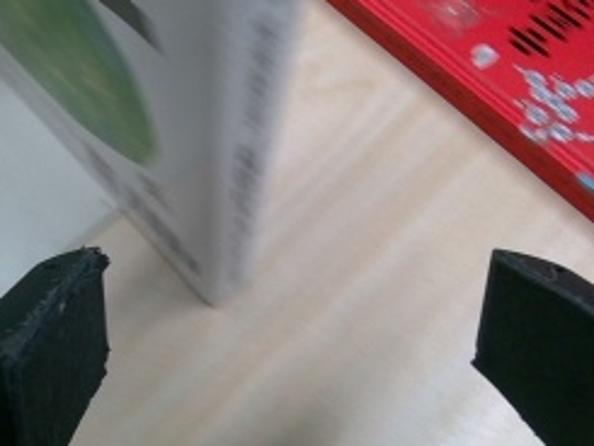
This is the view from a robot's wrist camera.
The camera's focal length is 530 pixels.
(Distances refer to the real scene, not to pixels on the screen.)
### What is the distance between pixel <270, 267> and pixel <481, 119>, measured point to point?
around 100 millimeters

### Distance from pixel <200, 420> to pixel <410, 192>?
around 103 millimeters

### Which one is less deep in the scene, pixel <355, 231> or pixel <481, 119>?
pixel <355, 231>

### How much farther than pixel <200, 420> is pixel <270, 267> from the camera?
around 25 millimeters

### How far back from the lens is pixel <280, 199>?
around 177 millimeters

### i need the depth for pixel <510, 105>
around 200 millimeters

